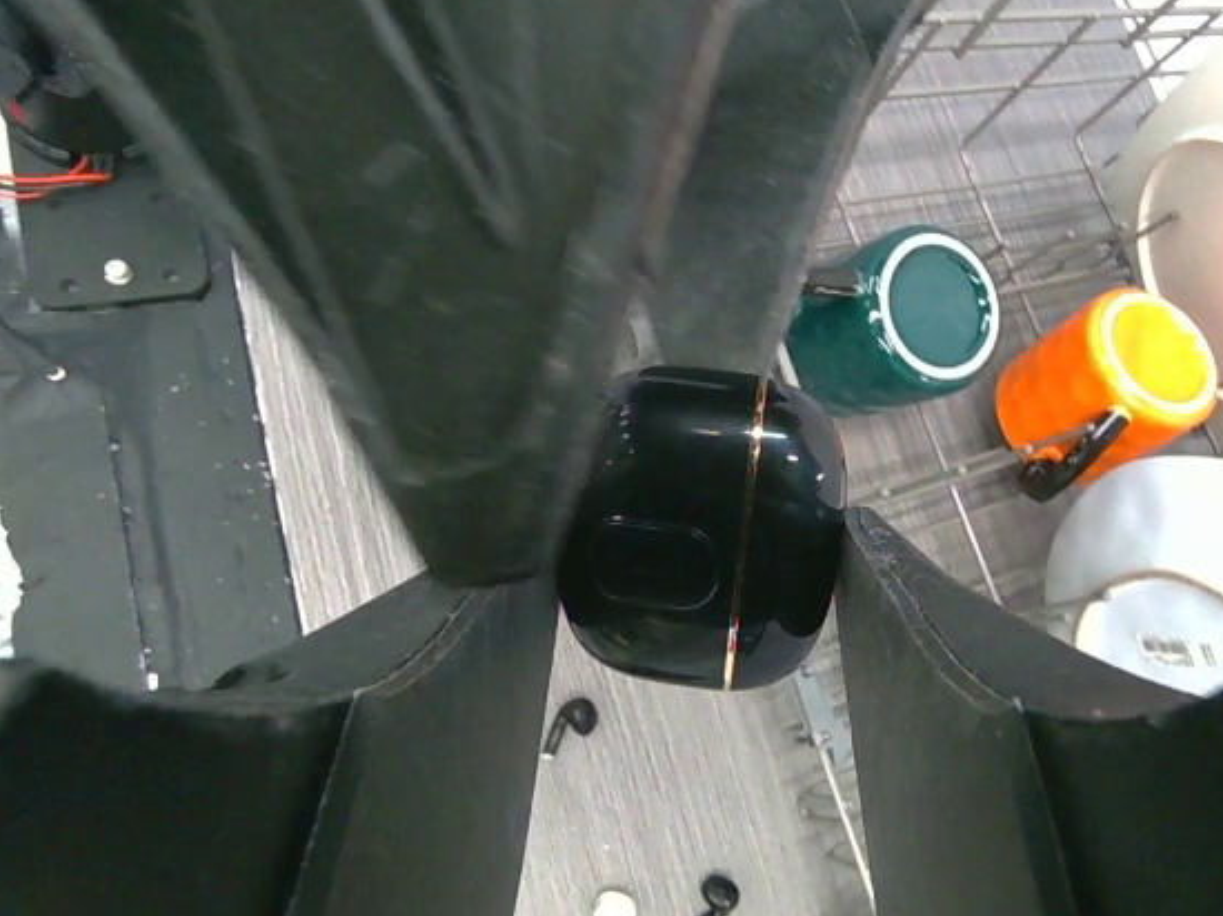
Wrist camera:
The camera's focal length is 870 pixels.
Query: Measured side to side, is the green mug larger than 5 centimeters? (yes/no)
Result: Yes
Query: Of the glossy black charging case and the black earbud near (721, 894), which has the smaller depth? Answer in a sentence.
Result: The glossy black charging case sits closer.
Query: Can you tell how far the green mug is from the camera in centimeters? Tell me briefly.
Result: Looks like 39.6 centimeters.
